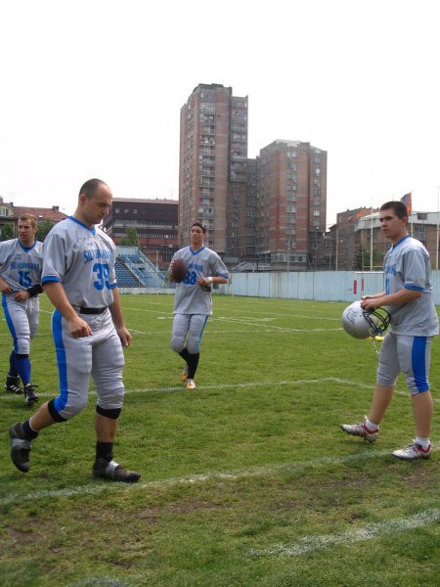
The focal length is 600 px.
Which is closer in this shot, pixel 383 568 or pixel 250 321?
pixel 383 568

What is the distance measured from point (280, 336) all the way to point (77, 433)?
386 inches

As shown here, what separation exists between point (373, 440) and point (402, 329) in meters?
1.06

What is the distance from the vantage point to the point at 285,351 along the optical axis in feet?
38.4

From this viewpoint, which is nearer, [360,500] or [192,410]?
[360,500]

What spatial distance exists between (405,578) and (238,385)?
5.23 metres

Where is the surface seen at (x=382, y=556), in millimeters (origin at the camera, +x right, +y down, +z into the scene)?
(837, 1350, 3082)

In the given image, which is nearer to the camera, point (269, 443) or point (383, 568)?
point (383, 568)

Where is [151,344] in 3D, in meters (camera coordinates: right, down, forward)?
(-1.48, 1.10, 12.87)

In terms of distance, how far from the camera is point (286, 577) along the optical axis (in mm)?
2832

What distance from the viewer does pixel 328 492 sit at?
13.3 feet

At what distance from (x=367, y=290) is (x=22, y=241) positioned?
31.0 m

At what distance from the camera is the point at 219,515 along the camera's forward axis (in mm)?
3633

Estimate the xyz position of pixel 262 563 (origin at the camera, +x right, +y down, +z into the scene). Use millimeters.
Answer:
(211, 1339, 2980)

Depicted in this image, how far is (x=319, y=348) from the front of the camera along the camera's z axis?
12180 millimetres

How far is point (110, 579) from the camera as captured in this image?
9.21 ft

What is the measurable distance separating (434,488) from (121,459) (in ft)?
7.65

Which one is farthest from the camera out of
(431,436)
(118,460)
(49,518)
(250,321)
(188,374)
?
(250,321)

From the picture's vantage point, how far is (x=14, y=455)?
4266 mm

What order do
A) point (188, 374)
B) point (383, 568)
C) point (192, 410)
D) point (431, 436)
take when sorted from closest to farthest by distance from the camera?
1. point (383, 568)
2. point (431, 436)
3. point (192, 410)
4. point (188, 374)

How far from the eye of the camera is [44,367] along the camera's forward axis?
943 cm

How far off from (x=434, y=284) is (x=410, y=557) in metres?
31.7

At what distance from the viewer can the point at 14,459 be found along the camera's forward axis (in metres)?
4.25
